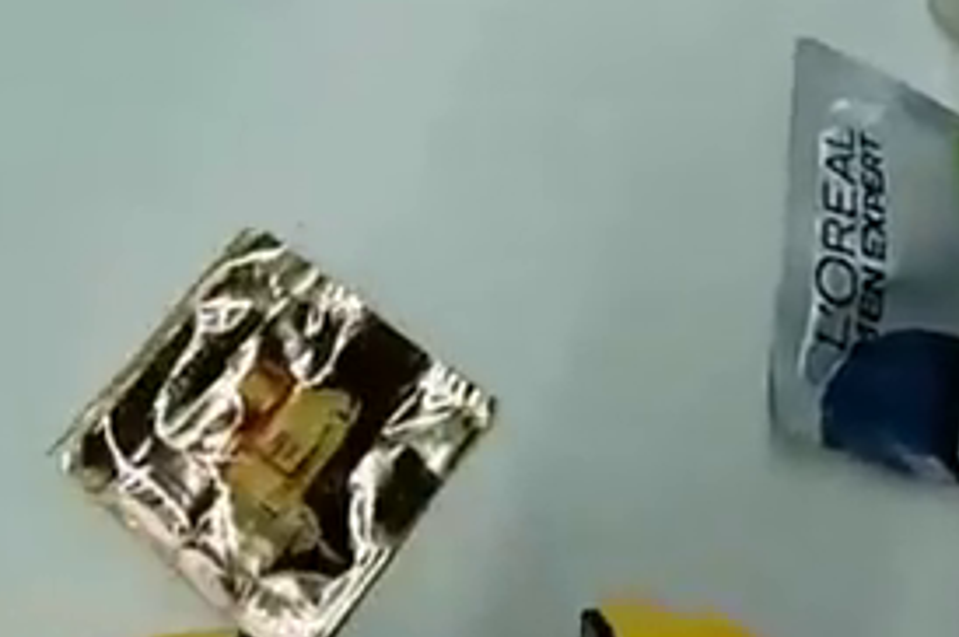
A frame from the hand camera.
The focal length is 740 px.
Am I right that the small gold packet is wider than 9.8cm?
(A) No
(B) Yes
A
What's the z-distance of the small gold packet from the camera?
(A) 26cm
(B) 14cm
B
